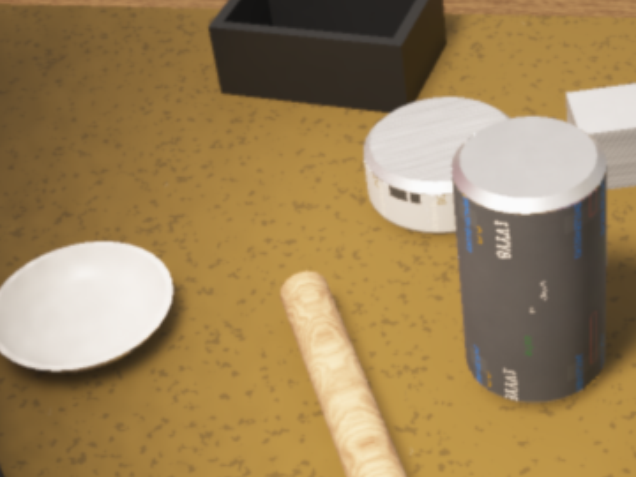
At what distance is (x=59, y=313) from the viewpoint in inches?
30.23

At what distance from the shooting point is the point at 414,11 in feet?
2.849

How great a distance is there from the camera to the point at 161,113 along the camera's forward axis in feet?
2.974

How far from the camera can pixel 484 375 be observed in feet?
2.241

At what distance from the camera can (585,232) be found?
0.622 meters

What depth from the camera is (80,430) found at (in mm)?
706

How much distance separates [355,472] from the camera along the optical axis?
63.6 centimetres
